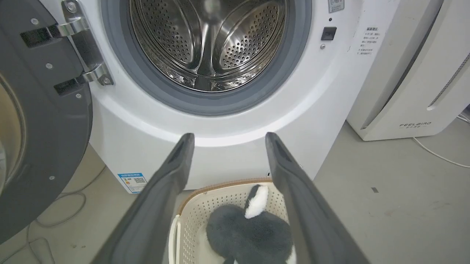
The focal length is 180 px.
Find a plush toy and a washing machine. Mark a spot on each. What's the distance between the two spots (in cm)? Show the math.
Plush toy: at (248, 233), depth: about 41.4 cm
Washing machine: at (129, 72), depth: about 33.5 cm
Offset across the image: about 41.8 cm
Depth offset = 41.4 - 33.5 = 7.9 cm
Distance = sqrt(offset across the image^2 + depth offset^2) = sqrt(41.8^2 + 7.9^2) = 42.5 cm
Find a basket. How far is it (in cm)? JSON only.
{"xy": [190, 251], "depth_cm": 42.7}
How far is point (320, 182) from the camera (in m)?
0.635
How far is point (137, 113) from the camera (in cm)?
39.6
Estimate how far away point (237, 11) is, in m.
0.618
